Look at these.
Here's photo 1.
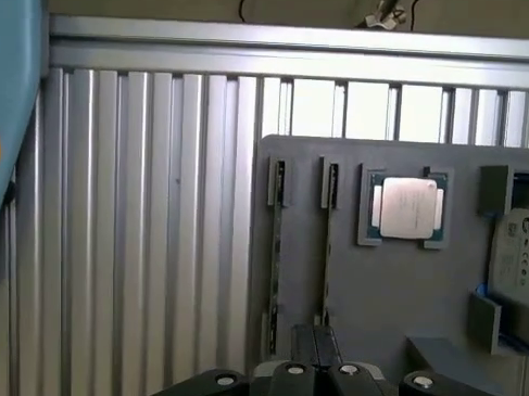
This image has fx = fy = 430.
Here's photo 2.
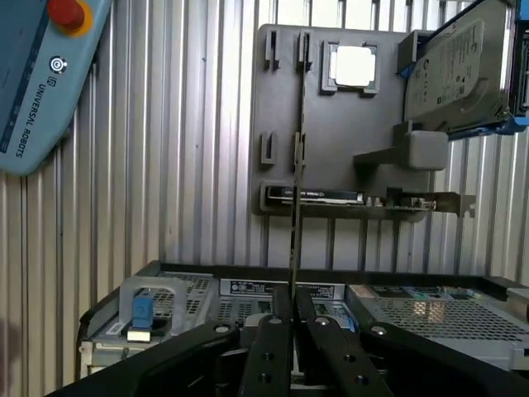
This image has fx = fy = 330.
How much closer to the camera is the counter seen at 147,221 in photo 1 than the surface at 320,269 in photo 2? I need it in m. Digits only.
0.068
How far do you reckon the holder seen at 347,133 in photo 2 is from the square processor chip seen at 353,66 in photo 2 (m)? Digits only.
0.073
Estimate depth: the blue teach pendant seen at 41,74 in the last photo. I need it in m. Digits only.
0.326
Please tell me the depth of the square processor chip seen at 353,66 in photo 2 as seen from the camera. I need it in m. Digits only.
0.356
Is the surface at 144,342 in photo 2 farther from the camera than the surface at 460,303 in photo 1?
no
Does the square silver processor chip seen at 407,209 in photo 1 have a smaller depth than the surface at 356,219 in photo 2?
yes
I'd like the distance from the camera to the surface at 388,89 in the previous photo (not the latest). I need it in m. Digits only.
0.315
